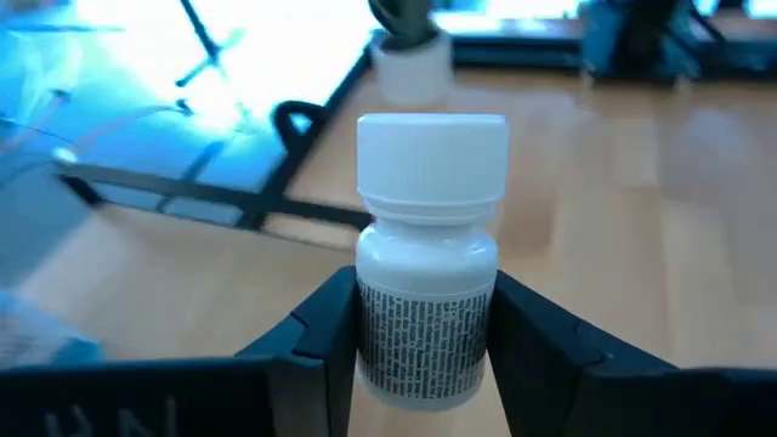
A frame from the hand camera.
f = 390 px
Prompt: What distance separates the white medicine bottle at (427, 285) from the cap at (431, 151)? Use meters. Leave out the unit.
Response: 0.031

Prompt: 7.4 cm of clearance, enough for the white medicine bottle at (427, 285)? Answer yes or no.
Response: yes

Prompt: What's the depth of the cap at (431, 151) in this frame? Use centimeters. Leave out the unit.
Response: 8.5

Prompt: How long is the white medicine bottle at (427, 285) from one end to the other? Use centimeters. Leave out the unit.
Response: 7.3

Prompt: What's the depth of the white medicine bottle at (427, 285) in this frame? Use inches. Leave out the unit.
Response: 3.6

